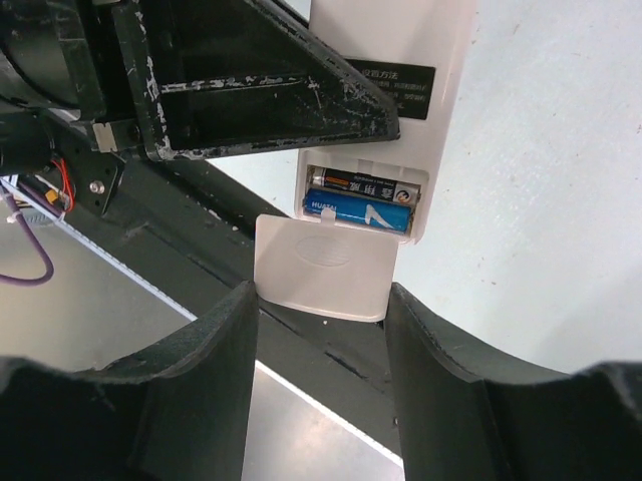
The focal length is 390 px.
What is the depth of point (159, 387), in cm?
5.5
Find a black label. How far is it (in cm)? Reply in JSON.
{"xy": [408, 84], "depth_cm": 14.0}
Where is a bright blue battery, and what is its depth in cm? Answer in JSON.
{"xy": [362, 210], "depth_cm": 16.9}
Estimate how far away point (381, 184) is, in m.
0.163
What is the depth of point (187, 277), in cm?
41.9
